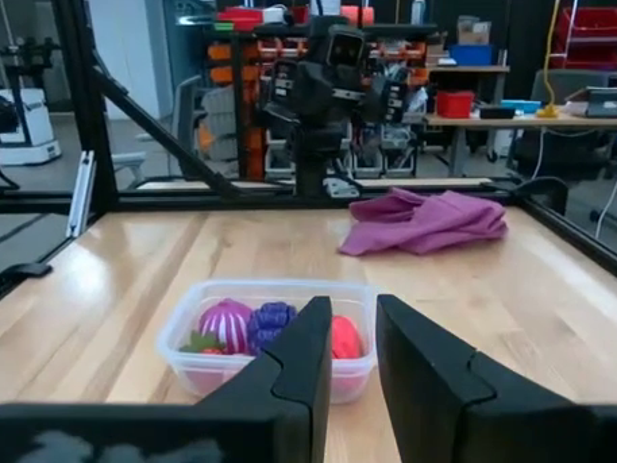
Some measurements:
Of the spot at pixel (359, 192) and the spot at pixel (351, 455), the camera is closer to the spot at pixel (351, 455).
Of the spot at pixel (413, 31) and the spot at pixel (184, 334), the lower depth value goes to the spot at pixel (184, 334).
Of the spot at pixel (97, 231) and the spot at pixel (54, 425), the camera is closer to the spot at pixel (54, 425).
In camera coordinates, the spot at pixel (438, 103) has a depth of 2377 mm.
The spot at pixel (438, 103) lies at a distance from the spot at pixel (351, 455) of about 2347 mm.
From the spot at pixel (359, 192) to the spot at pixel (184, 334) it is 493 mm.
